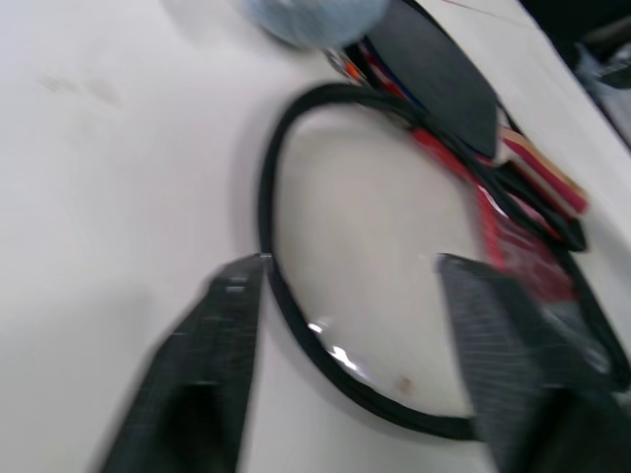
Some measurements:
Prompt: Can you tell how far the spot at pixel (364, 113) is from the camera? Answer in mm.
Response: 234 mm

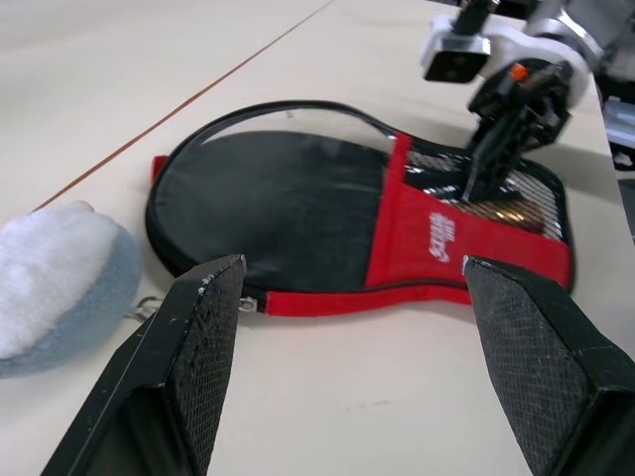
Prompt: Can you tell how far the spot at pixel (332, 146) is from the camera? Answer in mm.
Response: 300 mm

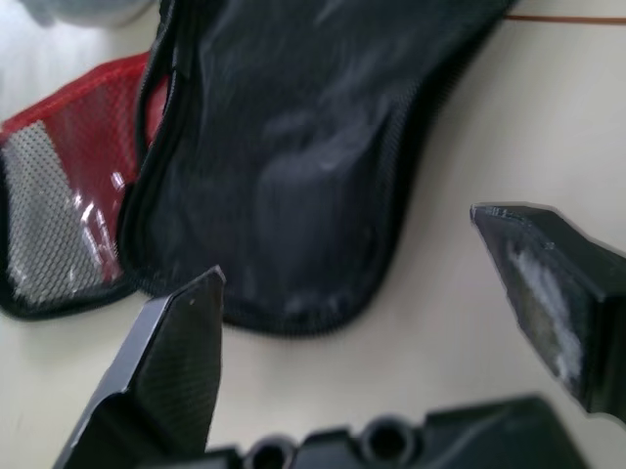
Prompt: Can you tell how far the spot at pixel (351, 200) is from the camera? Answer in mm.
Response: 138 mm

